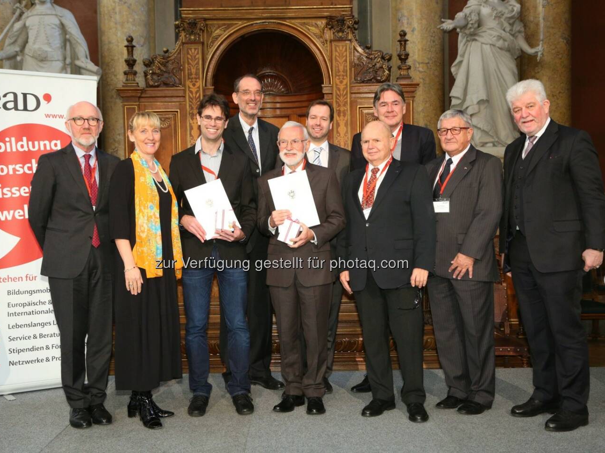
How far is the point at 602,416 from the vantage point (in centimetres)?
323

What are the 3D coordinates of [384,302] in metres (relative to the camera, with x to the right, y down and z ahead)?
(0.45, 0.42, 3.28)

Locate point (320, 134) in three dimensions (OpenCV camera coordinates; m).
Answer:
(0.11, -0.58, 3.72)

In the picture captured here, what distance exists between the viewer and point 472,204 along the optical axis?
3272 mm

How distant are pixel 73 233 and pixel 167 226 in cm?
50

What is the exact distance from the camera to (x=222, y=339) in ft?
12.6

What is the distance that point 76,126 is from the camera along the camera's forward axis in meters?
3.19

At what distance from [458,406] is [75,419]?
2.08m

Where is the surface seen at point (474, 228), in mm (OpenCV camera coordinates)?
(926, 11, 3229)

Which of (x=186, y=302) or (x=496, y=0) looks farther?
(x=496, y=0)

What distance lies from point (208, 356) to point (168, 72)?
134 inches

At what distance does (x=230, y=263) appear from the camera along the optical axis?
3318 mm

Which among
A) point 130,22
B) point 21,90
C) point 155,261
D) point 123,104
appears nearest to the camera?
point 155,261

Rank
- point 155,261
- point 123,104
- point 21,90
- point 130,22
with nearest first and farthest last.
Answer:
point 155,261 → point 21,90 → point 123,104 → point 130,22

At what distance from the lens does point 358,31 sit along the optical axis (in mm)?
8043

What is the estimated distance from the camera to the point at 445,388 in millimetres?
3768

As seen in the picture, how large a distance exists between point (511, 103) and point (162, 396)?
105 inches

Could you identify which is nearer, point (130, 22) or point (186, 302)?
point (186, 302)

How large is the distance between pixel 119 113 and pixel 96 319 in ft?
13.4

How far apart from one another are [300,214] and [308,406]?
1061 mm

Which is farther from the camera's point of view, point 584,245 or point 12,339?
point 12,339

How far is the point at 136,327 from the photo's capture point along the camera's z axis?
10.1ft

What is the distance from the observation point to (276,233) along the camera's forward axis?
3269 millimetres
